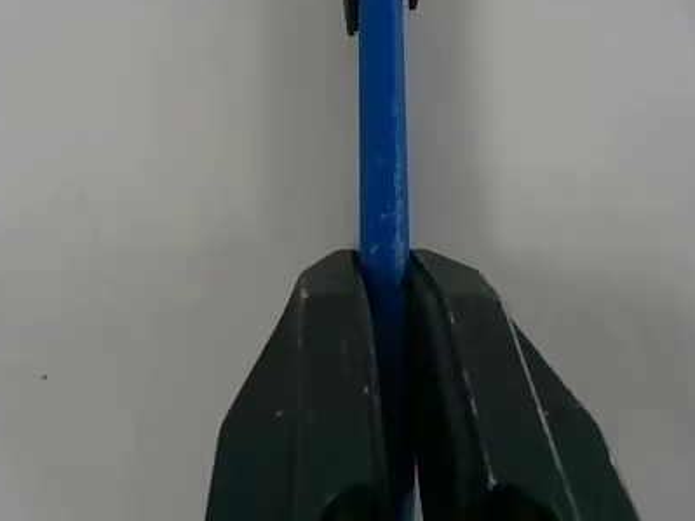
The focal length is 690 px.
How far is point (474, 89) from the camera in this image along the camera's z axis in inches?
4.16

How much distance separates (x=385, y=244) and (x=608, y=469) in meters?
0.038

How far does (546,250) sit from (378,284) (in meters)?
0.029

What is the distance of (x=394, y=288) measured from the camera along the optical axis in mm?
88

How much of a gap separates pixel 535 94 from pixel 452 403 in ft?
0.190

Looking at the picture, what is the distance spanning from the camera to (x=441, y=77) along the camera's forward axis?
106 mm

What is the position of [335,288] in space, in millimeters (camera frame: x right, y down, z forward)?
(-1, 3, 79)

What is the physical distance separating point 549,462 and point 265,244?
56mm

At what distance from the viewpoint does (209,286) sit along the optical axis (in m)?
0.104

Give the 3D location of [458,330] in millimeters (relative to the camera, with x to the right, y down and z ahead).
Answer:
(12, 7, 72)

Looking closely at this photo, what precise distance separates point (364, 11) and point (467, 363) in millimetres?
51

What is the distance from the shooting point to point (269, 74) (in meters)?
0.108

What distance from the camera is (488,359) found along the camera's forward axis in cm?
6.9

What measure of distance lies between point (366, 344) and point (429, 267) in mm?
18

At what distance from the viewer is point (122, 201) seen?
0.353 feet

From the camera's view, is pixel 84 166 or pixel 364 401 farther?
pixel 84 166

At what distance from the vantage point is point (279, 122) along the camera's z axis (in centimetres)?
10.7

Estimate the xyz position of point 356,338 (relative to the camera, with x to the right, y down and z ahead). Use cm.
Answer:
(0.1, 0.8, 7.1)

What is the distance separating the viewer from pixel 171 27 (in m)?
0.111
